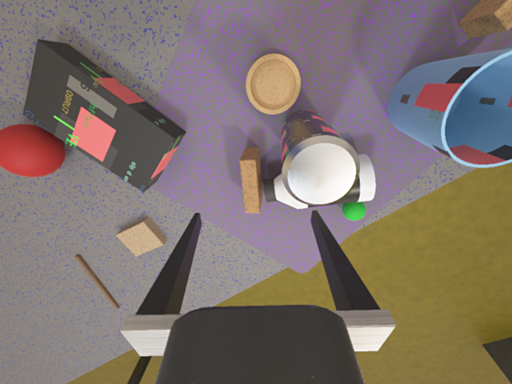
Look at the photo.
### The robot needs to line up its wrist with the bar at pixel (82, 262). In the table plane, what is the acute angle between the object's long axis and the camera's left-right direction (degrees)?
77°

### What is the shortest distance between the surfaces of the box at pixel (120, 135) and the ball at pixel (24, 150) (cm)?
1.2 centimeters

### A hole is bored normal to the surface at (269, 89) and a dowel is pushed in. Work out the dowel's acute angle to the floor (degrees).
90°

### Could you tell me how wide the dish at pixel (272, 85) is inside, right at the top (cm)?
5.0 centimeters

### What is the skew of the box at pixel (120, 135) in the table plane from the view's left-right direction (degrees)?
38°

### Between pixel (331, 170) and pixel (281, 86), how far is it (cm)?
14.4 centimeters

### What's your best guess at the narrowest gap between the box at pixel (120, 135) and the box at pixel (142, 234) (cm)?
7.1 centimeters

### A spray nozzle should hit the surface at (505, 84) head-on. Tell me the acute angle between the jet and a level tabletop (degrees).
2°

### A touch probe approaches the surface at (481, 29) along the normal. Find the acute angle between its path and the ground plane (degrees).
0°

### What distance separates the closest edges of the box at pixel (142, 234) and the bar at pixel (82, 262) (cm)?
11.8 centimeters

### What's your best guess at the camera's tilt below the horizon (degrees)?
62°

